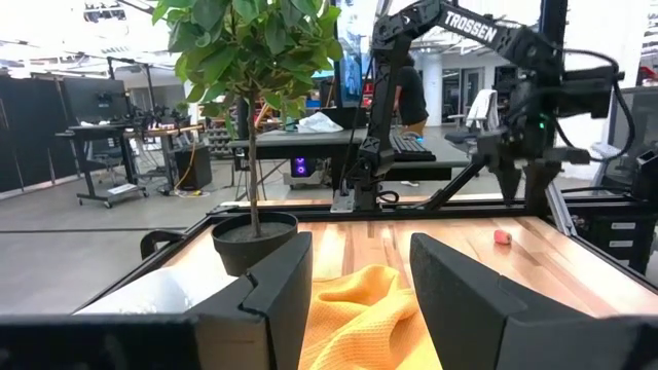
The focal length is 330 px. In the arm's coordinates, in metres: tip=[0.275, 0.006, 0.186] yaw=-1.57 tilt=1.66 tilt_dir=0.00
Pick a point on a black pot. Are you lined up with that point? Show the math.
Black pot: at (241, 253)
Spot straight below the gripper: below the picture
Gap right in the picture ≈ -0.144 m
Gap up in the picture ≈ 0.314 m
Picture right, in the arm's axes = (cos(yaw), sin(yaw)) = (cos(-1.57), sin(-1.57)) = (0.001, -1.000)
Picture up, in the arm's axes = (-sin(yaw), cos(yaw)) = (1.000, 0.001)
Move = gap right × picture right + gap up × picture up = -0.144 × (0.001, -1.000) + 0.314 × (1.000, 0.001) = (0.314, 0.144) m
New position = tip + move = (0.275, 0.006) + (0.314, 0.144) = (0.589, 0.150) m
Distance to move = √(0.314² + 0.144²) = 0.345 m
Lined up (within 0.02 m)? 0.345 ≥ 0.02, so no
